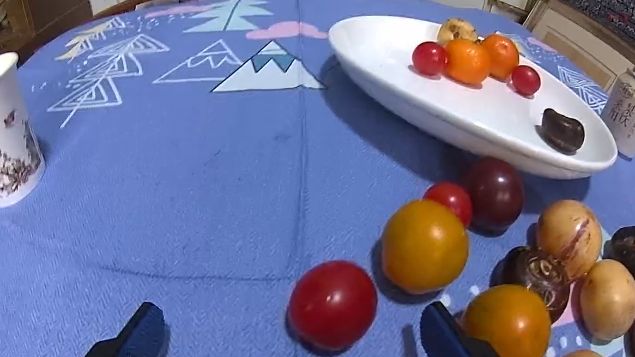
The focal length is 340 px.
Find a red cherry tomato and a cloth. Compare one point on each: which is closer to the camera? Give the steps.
Red cherry tomato: at (334, 300), depth ≈ 10.6 cm
Cloth: at (216, 157), depth ≈ 19.1 cm
Comparison: 10.6 < 19.1
Closer: red cherry tomato
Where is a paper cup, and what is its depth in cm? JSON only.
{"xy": [16, 165], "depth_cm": 15.5}
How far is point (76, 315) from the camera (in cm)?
12.4
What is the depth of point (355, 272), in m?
0.11
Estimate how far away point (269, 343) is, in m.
0.12
